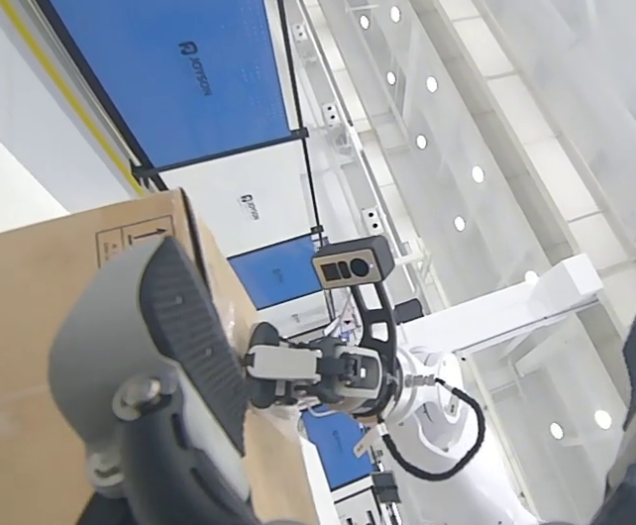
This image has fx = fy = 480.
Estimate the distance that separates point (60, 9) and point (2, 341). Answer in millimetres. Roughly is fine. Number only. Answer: 2506
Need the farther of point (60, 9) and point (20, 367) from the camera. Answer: point (60, 9)
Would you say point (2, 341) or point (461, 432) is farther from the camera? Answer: point (461, 432)
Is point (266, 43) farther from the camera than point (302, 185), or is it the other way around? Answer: point (302, 185)
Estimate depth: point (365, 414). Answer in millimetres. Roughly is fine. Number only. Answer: 407
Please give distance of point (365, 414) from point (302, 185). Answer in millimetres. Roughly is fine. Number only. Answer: 3284
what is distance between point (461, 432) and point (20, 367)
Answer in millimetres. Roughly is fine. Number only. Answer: 323
